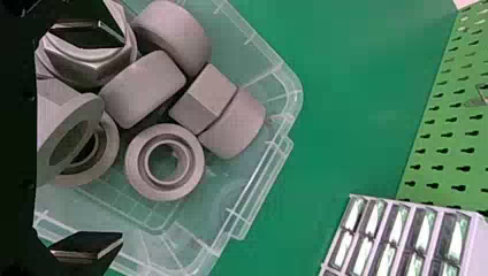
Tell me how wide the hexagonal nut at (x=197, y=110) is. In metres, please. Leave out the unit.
0.049
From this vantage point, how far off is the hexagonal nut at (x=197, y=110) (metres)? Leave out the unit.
0.311
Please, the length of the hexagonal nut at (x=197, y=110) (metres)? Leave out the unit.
0.085
